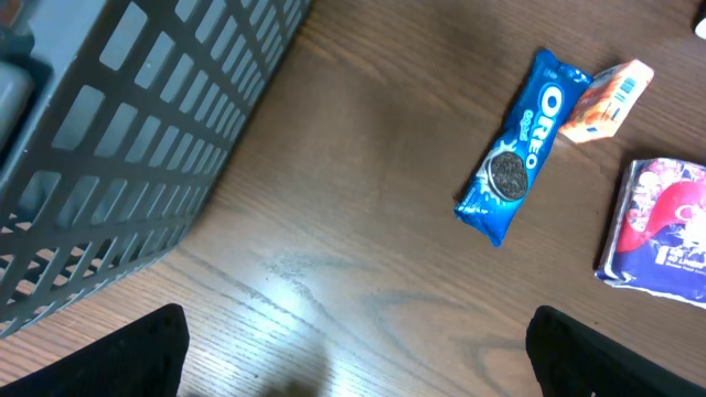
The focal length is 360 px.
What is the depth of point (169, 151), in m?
0.221
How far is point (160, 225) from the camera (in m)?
0.272
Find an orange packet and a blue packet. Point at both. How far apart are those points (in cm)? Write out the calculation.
Orange packet: at (616, 88), depth ~ 32.2 cm
Blue packet: at (557, 83), depth ~ 35.1 cm
Difference in the image plane ~ 4.0 cm
Depth difference = 35.1 - 32.2 = 2.9 cm
Distance = sqrt(difference in the image plane**2 + depth difference**2) = sqrt(4.0**2 + 2.9**2) = 4.9 cm
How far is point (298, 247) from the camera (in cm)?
36.7
